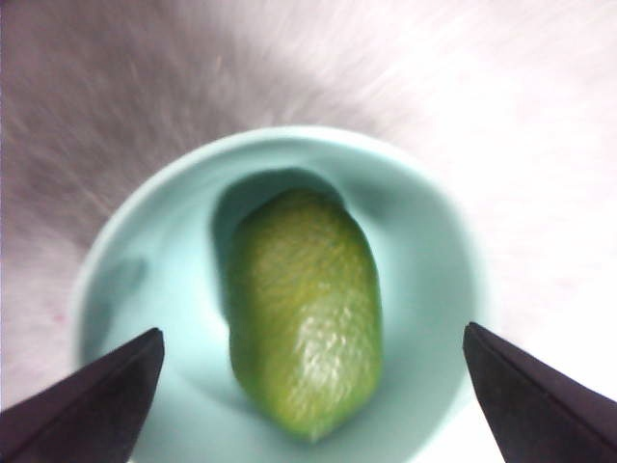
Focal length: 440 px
Measured in 3D, the distance from pixel column 131, row 106 to the bowl @ column 424, row 251 is 12.4 cm.
The vector from pixel column 94, row 367 to pixel column 444, row 62 has a length of 16.5 cm.
Of pixel column 105, row 441 and pixel column 131, row 106, the lower depth value goes to pixel column 105, row 441.
Out of the bowl @ column 424, row 251 and pixel column 403, row 417, closest to the camera is pixel column 403, row 417.
Pixel column 444, row 62 has a depth from the camera of 18.0 cm.
In the real scene, pixel column 347, row 42 and pixel column 105, row 441 are separated by 15.3 cm, point to point.
The depth of pixel column 21, row 311 exceeds that of pixel column 94, row 367 by 6.9 cm.
The range from the camera to pixel column 347, row 42 is 17.1 cm.
